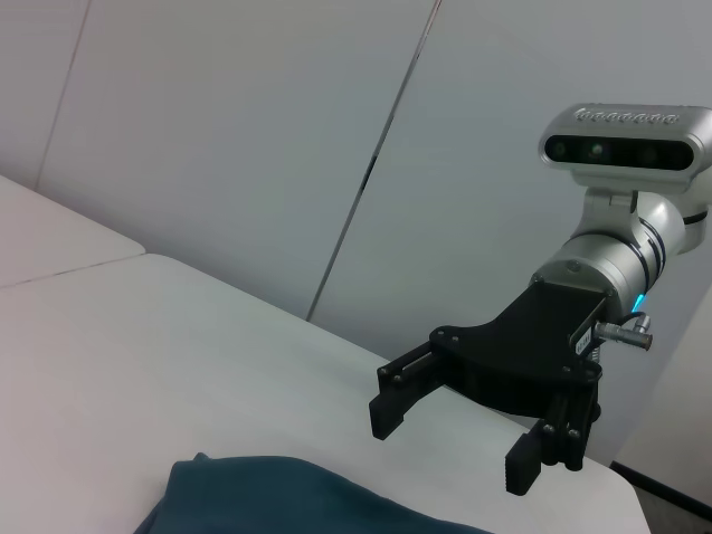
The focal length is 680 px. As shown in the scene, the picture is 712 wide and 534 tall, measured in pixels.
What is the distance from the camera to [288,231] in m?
0.812

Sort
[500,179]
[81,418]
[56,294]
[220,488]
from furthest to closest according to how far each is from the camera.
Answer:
[500,179] → [56,294] → [81,418] → [220,488]

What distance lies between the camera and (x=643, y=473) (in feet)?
7.736

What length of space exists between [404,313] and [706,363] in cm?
180.5

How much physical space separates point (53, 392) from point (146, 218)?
0.426 metres

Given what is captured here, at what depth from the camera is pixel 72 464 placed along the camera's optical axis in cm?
39.4

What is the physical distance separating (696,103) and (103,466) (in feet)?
2.078

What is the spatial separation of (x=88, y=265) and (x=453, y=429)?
39.8cm

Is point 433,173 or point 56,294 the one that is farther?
point 433,173

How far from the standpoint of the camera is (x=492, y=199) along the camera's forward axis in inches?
29.57

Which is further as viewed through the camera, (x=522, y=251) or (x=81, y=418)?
(x=522, y=251)

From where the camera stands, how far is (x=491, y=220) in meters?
0.756

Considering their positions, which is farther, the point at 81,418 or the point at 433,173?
the point at 433,173

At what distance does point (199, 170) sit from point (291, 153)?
118mm

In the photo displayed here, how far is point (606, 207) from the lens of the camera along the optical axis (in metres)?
0.420

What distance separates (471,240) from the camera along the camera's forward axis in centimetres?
76.4

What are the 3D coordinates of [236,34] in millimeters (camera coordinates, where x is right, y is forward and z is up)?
(-136, 782, 266)

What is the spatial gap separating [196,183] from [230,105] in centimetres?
10.4

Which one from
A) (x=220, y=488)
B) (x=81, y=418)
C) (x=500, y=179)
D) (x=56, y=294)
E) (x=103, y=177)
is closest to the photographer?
(x=220, y=488)

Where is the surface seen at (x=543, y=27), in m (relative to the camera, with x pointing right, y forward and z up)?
(0.192, 0.706, 0.246)

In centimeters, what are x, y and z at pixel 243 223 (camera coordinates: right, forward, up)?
(-13.7, 82.3, 5.2)

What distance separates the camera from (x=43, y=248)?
68.5 centimetres

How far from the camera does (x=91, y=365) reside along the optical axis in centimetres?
50.7
